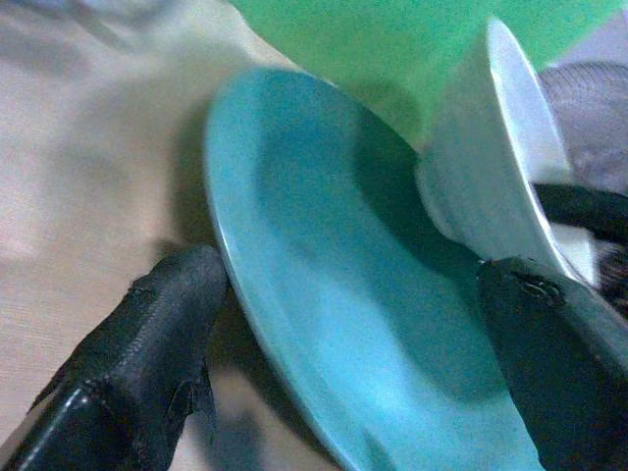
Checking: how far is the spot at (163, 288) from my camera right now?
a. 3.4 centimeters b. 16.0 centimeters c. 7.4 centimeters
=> c
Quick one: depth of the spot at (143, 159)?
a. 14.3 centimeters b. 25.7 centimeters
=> a
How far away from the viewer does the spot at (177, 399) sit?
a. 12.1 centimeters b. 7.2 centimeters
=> b
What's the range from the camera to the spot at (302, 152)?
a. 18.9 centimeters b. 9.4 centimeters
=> a
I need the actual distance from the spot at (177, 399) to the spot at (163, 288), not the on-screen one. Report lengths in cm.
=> 2.0 centimeters.
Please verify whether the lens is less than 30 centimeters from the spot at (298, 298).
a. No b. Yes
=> b
